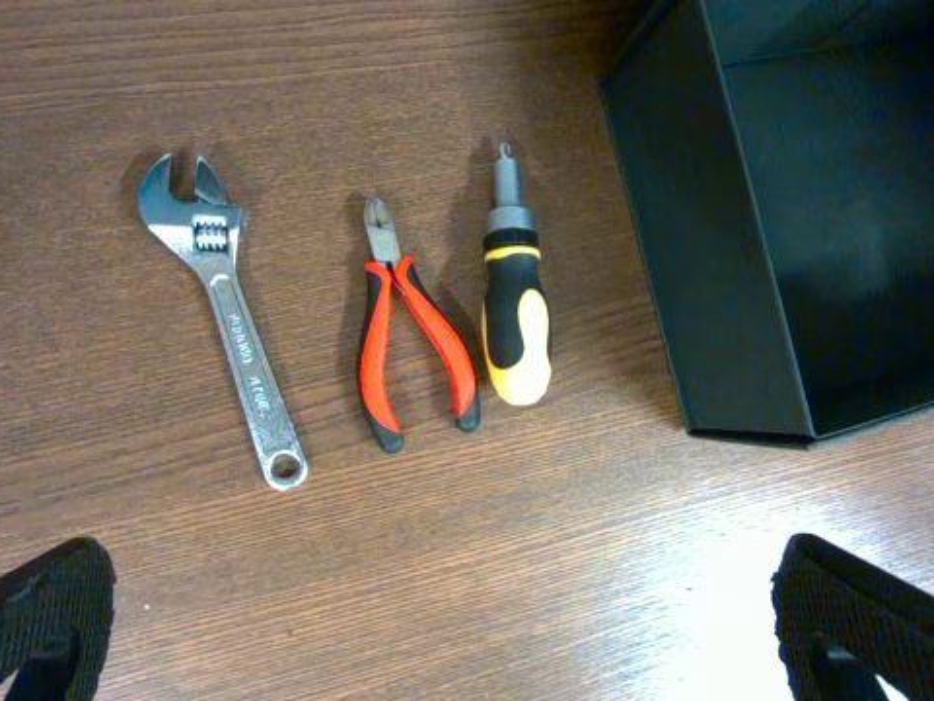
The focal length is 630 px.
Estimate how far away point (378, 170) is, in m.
0.291
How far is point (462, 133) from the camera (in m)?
0.299
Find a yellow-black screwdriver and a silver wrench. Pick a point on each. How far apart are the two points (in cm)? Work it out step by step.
Yellow-black screwdriver: at (516, 304), depth ≈ 26.8 cm
Silver wrench: at (195, 226), depth ≈ 26.2 cm
Difference across the image ≈ 13.8 cm
Depth difference = 26.8 - 26.2 = 0.6 cm
Distance = √(difference across the image² + depth difference²) = √(13.8² + 0.6²) = 13.8 cm
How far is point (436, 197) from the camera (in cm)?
29.5
